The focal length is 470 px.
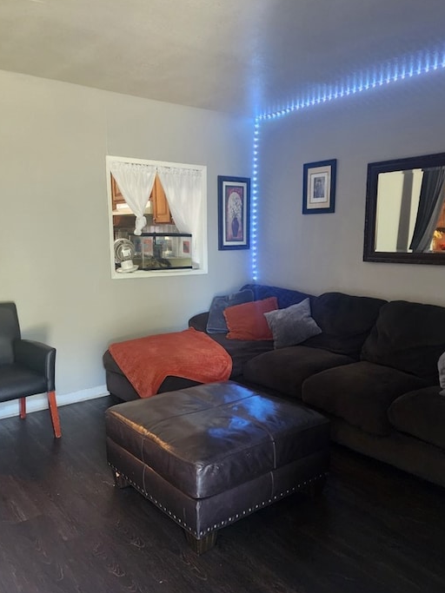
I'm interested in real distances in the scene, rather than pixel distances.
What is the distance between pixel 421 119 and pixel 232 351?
2.21 m

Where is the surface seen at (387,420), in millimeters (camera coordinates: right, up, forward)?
(921, -695, 2554)

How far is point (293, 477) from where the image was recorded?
224 cm

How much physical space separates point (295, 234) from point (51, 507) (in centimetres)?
312

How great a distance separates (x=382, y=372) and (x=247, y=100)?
2.60 meters

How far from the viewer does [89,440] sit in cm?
316

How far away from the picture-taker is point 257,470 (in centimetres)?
209

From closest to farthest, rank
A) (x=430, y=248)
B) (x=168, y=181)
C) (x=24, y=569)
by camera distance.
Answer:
1. (x=24, y=569)
2. (x=430, y=248)
3. (x=168, y=181)

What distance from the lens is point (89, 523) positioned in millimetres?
2222

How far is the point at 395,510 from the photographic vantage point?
7.55 feet

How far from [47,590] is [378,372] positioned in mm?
2190

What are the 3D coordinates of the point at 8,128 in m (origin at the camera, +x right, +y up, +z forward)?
(-1.51, 1.19, 3.44)

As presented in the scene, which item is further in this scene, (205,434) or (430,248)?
(430,248)

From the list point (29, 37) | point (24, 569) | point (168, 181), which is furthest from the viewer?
point (168, 181)

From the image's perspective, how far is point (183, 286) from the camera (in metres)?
4.52

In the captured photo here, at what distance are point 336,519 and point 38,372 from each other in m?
2.10

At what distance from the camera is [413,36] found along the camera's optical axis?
2.77 metres

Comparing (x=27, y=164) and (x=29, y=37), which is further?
(x=27, y=164)

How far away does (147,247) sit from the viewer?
439 cm

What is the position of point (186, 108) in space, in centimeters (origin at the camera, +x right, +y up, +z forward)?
(-32, 169, 434)

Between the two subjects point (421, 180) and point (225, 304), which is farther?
point (225, 304)

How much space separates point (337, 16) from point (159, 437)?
91.3 inches

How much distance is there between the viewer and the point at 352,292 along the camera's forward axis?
400 centimetres
